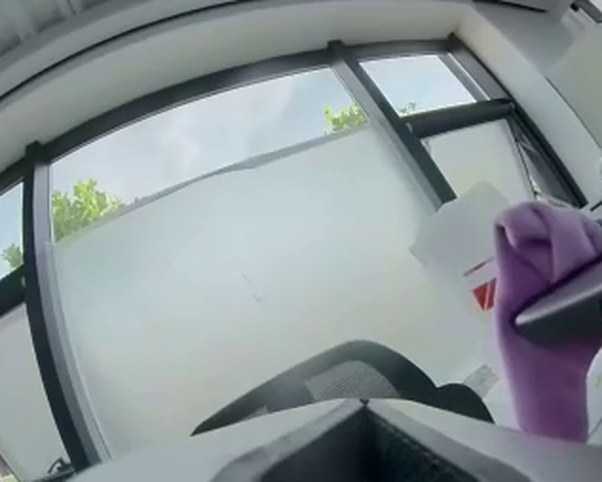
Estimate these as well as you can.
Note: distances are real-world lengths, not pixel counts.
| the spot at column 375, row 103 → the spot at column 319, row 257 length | 82cm |
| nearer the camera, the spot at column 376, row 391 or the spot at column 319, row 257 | The spot at column 376, row 391 |
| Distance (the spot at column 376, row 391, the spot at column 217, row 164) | 119cm |
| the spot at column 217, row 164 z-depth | 129cm |
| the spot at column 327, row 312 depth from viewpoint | 106cm |
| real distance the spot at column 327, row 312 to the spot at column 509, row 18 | 237cm |
